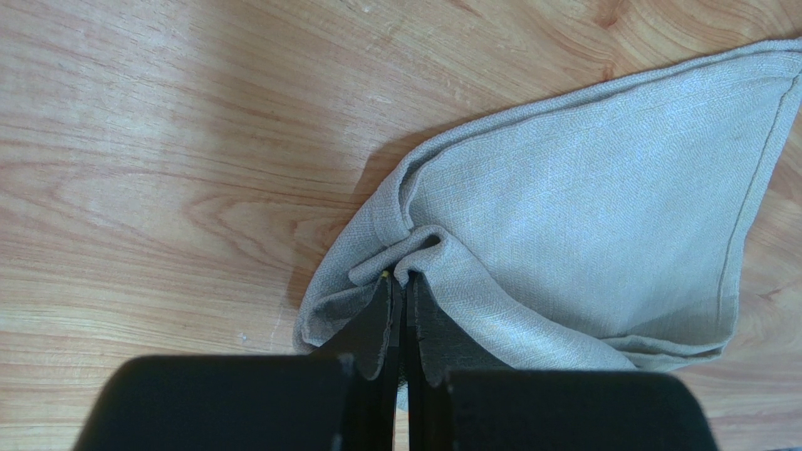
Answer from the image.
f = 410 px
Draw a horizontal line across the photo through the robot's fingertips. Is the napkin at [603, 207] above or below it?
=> Above.
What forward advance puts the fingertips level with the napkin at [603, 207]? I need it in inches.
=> 1.6 in.
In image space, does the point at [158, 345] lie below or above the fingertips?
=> Below.
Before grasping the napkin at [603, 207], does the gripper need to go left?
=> No.
